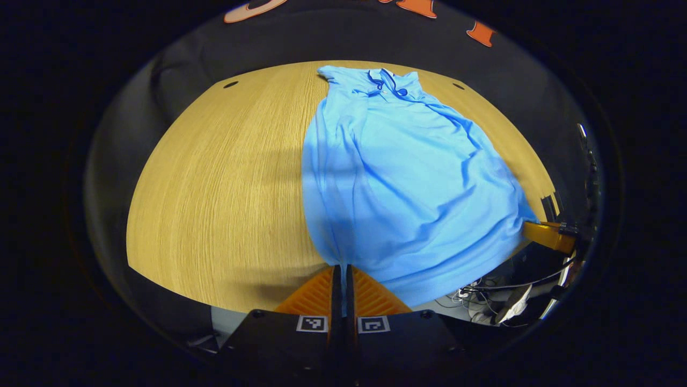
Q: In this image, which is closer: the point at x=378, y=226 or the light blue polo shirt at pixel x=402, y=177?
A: The point at x=378, y=226.
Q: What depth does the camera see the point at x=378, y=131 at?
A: Roughly 23 centimeters.
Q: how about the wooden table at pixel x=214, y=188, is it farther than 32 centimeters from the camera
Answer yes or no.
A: No.
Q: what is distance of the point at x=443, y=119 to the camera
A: Roughly 26 centimeters.
